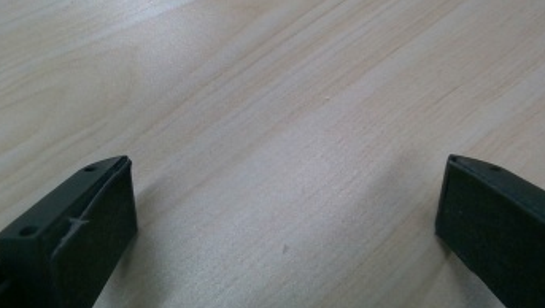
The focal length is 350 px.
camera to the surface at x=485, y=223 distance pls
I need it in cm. 7.8cm.
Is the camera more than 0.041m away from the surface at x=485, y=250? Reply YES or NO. YES.
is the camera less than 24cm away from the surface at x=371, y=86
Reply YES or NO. YES.
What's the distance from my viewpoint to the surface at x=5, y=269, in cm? 5.4cm.
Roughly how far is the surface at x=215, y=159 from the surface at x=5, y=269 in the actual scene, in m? 0.069m.
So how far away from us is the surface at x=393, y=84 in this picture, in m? 0.135m.
